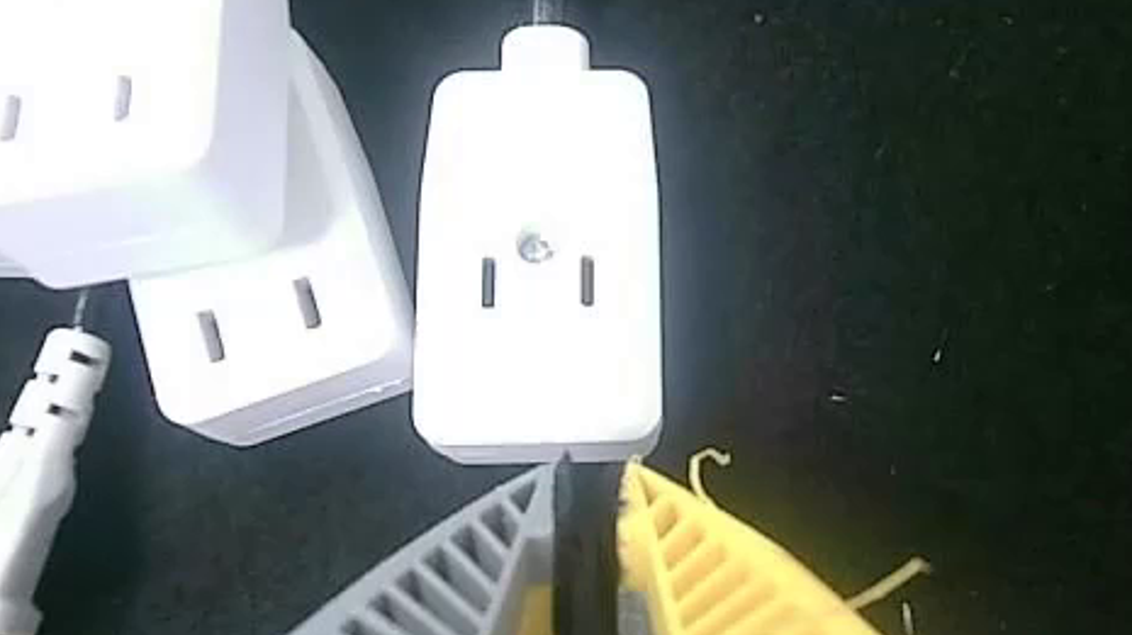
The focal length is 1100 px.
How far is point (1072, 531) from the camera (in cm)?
15.1
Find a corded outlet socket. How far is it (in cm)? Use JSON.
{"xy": [536, 271], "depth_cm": 13.7}
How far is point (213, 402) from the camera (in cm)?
13.9
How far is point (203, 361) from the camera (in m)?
0.141
